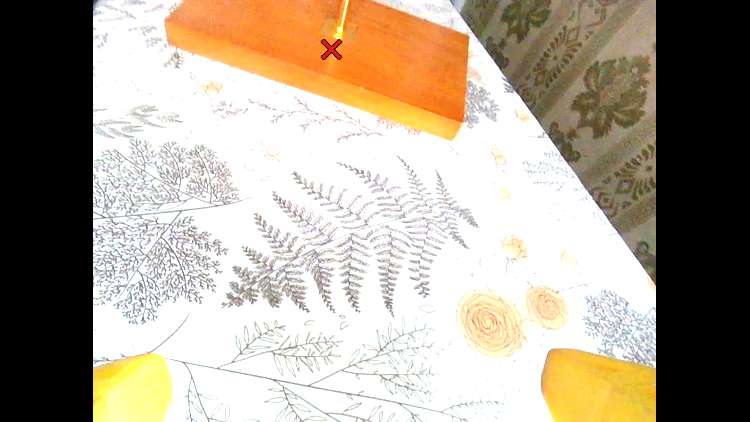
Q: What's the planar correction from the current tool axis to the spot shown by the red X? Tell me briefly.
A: Approximately 0.014 meters to the left and 0.076 meters up.
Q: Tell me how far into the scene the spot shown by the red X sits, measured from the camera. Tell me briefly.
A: The depth is 0.268 meters.
